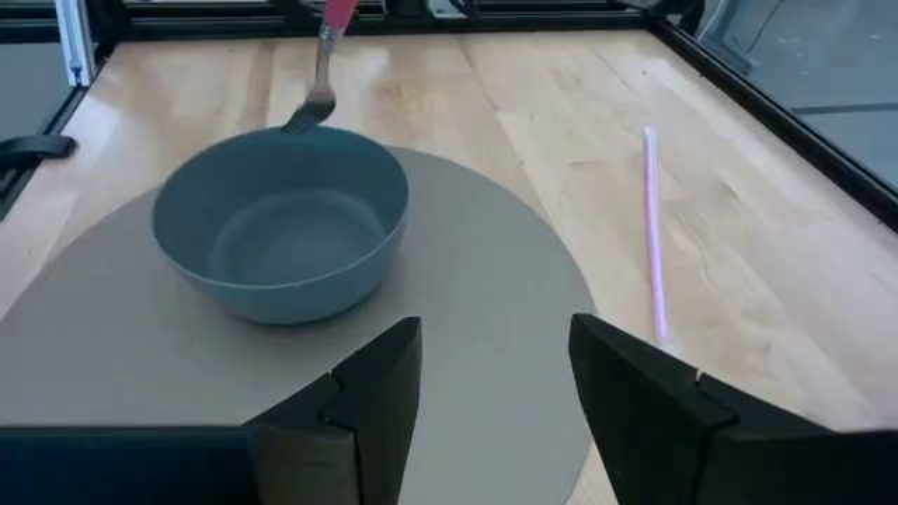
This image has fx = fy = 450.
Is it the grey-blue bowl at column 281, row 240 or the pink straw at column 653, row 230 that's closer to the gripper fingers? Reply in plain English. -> Closest is the grey-blue bowl.
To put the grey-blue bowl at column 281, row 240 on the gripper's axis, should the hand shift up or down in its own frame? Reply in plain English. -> It's down in the gripper's frame.
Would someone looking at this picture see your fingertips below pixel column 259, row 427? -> No.
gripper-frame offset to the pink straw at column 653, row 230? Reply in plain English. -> It's 16.2 cm right, 6.0 cm down and 27.4 cm forward.
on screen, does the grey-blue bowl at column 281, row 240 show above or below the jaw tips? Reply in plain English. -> The grey-blue bowl at column 281, row 240 appears above the jaw tips in the photo.
